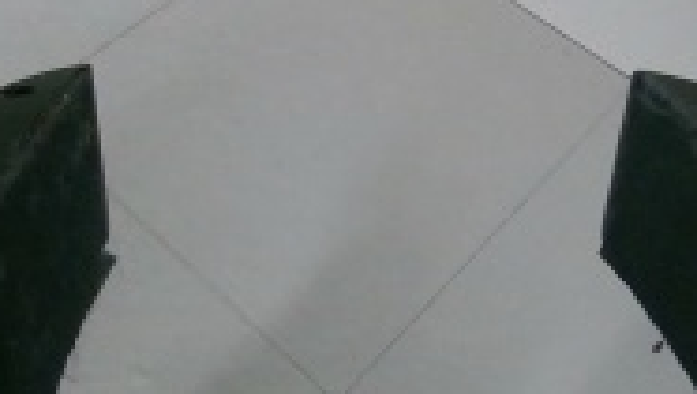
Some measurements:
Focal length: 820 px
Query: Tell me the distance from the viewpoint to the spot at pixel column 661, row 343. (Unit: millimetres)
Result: 155 mm.
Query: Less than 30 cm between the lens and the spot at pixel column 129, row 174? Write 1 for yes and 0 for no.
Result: 1
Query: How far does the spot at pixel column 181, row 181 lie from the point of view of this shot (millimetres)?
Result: 165 mm.
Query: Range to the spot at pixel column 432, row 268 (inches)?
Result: 6.3 in.
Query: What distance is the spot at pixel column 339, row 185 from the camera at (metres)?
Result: 0.168 m.
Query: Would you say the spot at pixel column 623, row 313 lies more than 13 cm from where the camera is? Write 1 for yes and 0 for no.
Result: 1
